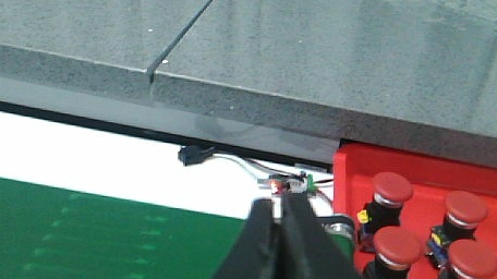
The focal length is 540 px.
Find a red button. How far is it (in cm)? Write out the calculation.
Position in the image: (398, 244)
Edges: (374, 241), (422, 251)
Size in pixels = sqrt((422 - 374)^2 + (251 - 241)^2) = 49 px
Actual size: about 3.8 cm
Depth = focal length * actual size / size in pixels = 540 * 3.8 / 49 = 41.9 cm
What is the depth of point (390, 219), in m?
0.494
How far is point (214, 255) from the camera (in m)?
0.403
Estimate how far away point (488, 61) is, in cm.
75.1
